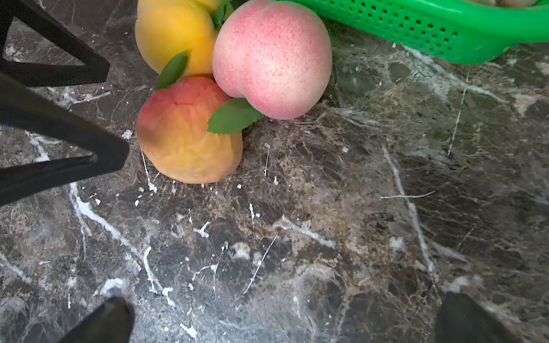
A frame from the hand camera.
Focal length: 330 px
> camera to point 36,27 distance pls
20.6 cm.
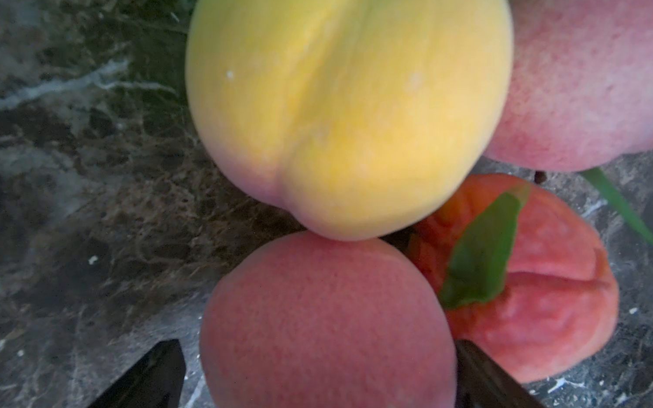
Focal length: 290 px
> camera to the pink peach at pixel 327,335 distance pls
7.1 cm.
